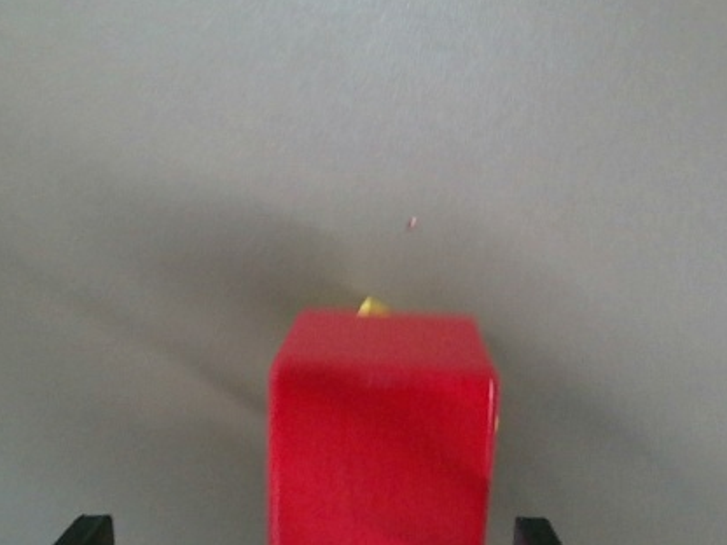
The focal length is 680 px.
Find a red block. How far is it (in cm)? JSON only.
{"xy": [381, 421], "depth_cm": 15.3}
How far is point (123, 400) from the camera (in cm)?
25.6
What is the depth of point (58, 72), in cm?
23.0
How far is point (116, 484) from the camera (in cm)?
26.4
